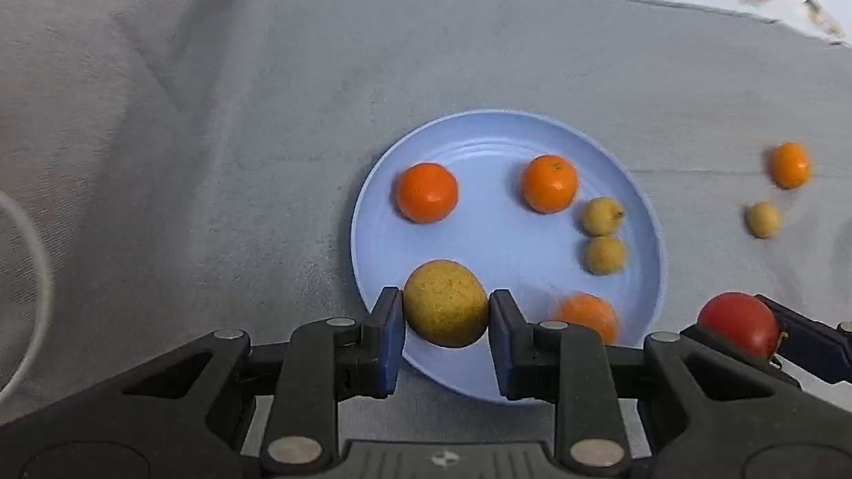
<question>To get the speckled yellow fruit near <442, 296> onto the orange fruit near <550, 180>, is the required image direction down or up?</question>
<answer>up</answer>
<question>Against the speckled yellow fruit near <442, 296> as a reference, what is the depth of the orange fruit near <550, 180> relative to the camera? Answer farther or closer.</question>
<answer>farther</answer>
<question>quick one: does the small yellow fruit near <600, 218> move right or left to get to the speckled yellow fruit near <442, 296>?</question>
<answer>left</answer>
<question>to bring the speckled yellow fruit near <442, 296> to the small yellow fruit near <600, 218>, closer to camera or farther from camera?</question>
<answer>farther</answer>
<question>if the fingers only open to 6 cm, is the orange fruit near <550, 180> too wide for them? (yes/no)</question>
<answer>no</answer>
